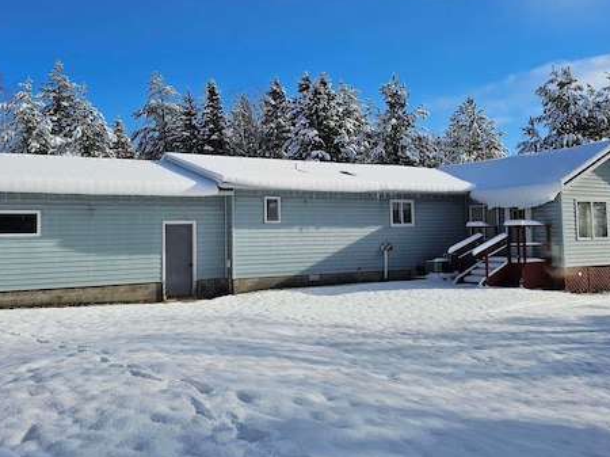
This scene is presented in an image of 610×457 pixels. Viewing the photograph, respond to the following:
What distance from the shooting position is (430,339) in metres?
8.17

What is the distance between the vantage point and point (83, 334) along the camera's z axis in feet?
26.3

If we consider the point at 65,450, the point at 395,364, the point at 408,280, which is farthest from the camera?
the point at 408,280

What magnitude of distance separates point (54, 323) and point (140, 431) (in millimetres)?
6314

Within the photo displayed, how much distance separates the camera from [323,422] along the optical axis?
4.07m

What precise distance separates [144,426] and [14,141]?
28141mm

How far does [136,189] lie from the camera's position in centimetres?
1199

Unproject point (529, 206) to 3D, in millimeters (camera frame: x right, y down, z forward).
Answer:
(6506, -647, 14958)

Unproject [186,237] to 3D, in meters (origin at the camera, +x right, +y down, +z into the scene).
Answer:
(-3.08, 0.24, 13.16)

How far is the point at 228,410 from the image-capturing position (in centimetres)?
428

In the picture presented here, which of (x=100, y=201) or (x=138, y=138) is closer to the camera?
(x=100, y=201)

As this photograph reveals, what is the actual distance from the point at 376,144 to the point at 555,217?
748 inches

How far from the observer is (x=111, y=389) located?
4733 mm

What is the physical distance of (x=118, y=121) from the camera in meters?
39.6

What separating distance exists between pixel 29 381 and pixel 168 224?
8.04m

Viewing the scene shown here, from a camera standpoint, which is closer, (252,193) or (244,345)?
(244,345)

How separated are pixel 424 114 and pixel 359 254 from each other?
65.3 ft

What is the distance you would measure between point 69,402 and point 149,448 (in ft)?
4.35

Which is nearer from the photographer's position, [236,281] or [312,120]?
[236,281]

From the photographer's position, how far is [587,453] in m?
4.04

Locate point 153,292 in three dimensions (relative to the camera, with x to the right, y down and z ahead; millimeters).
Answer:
(-3753, 1569, 12628)

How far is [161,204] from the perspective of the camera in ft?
41.9

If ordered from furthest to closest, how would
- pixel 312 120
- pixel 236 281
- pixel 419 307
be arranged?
pixel 312 120, pixel 236 281, pixel 419 307
